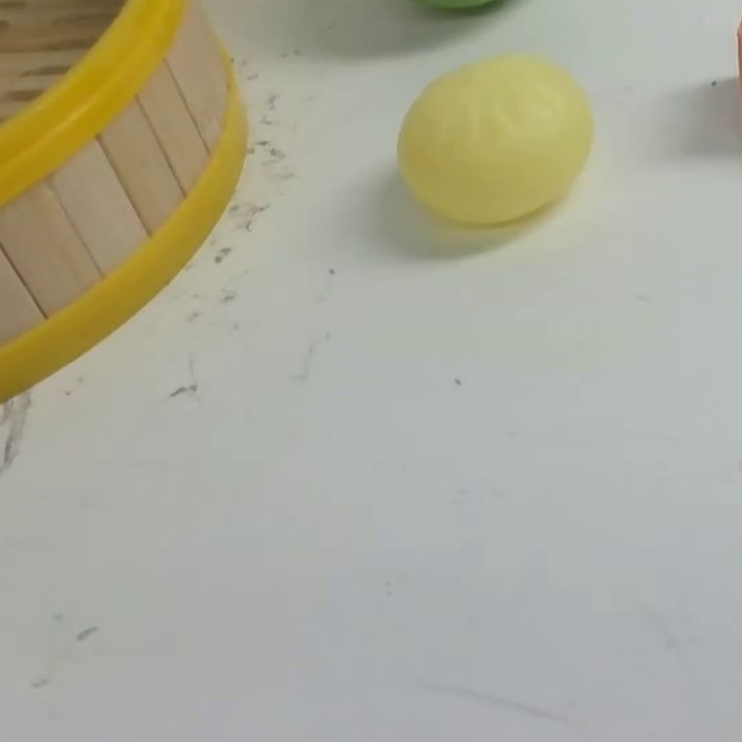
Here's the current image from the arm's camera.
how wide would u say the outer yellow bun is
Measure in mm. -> 51 mm or so.
